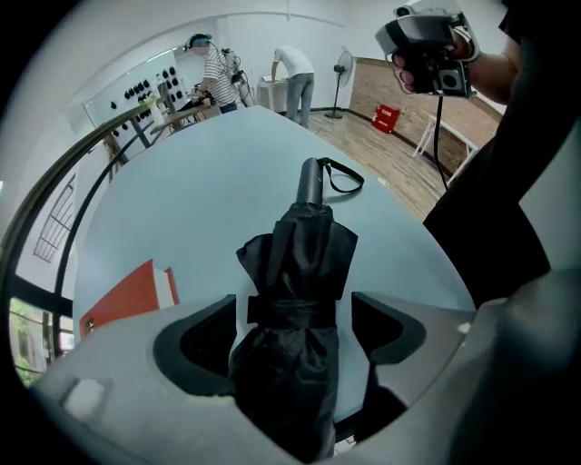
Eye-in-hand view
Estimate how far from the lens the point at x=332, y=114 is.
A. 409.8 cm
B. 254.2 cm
B
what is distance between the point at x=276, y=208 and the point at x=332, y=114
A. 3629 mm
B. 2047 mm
A
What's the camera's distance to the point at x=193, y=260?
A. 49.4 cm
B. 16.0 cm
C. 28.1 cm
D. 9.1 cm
B
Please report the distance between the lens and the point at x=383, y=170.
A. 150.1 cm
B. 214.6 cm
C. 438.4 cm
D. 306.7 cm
A
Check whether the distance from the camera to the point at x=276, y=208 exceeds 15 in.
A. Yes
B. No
B
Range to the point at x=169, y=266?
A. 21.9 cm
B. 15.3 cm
B
